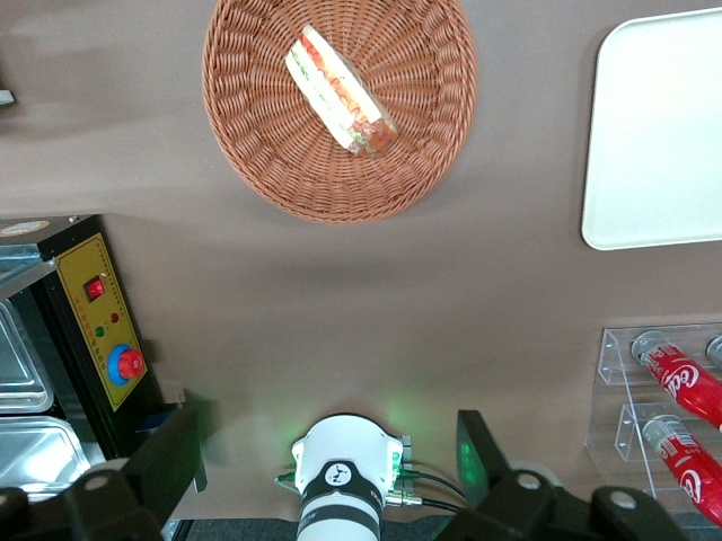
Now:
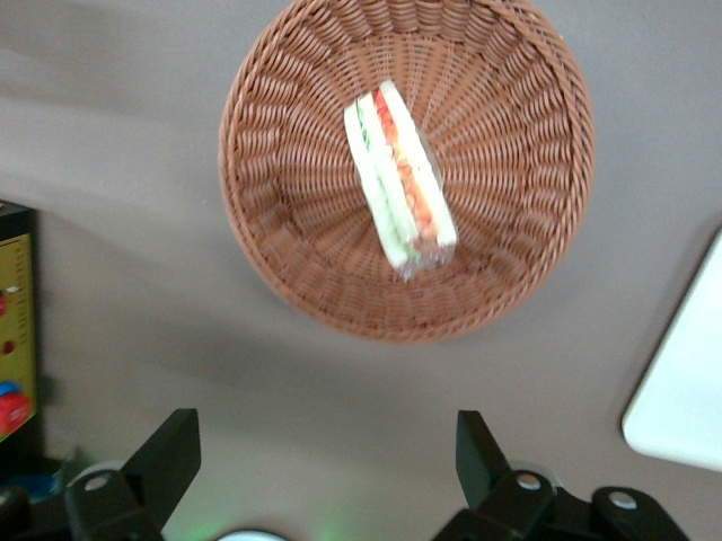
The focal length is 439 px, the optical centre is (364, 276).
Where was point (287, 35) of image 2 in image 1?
[226, 18]
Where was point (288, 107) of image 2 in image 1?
[246, 72]
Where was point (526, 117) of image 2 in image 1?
[417, 16]
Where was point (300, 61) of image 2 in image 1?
[242, 34]
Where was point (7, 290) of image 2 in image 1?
[101, 274]
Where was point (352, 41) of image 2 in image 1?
[273, 6]
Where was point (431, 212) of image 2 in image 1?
[358, 102]
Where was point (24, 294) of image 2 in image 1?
[112, 278]
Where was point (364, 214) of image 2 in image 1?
[327, 132]
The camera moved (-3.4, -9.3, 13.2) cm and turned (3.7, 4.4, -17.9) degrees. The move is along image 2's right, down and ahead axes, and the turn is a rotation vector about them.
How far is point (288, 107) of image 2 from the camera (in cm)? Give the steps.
Same point in image 1: (246, 72)
Lens distortion: small
With the camera's turn undone = (246, 72) rotated by (-3.7, -4.4, 17.9) degrees = (278, 71)
Parallax in y = 71 - 107 = -36 px
Pixels from centre = 71 - 276 = -205 px
Depth = (focal length * move down - pixels from centre * move ahead) / parallax = (439 * (-9.3) - (-205) * 13.2) / (-36) = (-4082.7 - (-2706)) / (-36) = -1376.7 / (-36) = 38.2 cm
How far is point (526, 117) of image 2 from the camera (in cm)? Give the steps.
Same point in image 1: (417, 16)
Lens distortion: small
With the camera's turn undone = (417, 16) rotated by (-3.7, -4.4, 17.9) degrees = (452, 78)
Parallax in x = 452 - 526 = -74 px
Pixels from centre = 452 - 364 = 88 px
Depth = (focal length * move right - pixels from centre * move ahead) / parallax = (439 * (-3.4) - 88 * 13.2) / (-74) = (-1492.6 - 1161.6) / (-74) = -2654.2 / (-74) = 35.9 cm
